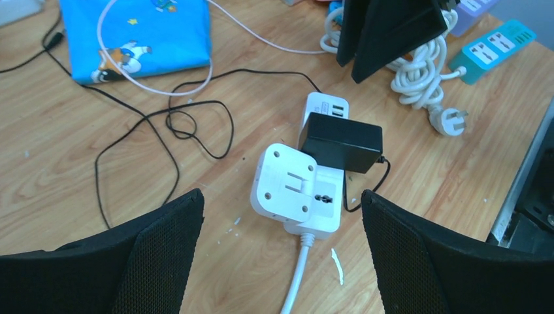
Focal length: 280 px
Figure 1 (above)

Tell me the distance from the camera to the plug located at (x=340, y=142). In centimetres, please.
About 24.7 cm
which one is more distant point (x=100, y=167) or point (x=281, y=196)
Point (x=100, y=167)
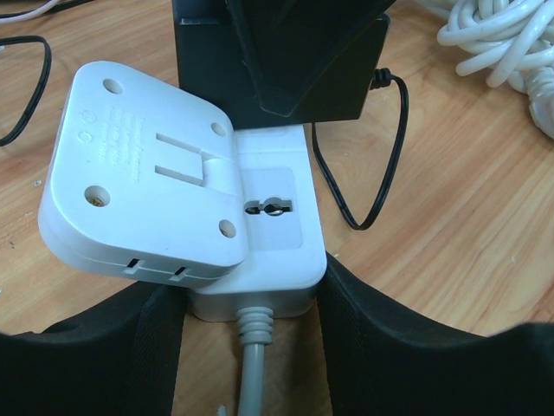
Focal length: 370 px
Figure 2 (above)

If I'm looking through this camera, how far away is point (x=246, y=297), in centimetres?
About 11.9 cm
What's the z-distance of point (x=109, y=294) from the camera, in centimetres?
About 14.2 cm
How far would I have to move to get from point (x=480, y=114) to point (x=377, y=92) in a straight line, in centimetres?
About 5.9 cm
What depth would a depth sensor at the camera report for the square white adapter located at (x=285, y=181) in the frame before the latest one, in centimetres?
About 24.4 cm
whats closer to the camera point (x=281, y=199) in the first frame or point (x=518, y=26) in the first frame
Point (x=281, y=199) in the first frame
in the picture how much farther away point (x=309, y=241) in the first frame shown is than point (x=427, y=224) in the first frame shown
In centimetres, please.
About 16.3 cm
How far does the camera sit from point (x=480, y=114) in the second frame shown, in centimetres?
About 21.7 cm
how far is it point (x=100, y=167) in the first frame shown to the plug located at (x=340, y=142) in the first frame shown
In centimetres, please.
About 23.8 cm
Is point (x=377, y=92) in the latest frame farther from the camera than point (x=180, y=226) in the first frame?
Yes
